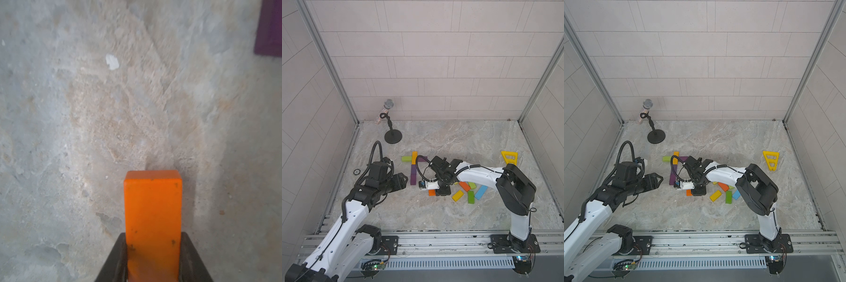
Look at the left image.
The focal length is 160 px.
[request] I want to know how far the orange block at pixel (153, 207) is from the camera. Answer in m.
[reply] Estimated at 0.079 meters.
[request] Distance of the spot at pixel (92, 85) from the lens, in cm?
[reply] 10.7 centimeters from the camera.
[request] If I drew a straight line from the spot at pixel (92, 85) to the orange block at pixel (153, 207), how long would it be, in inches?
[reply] About 3.1 inches apart.
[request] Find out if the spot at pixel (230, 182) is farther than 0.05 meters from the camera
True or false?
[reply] true
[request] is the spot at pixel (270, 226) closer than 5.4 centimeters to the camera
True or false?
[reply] false
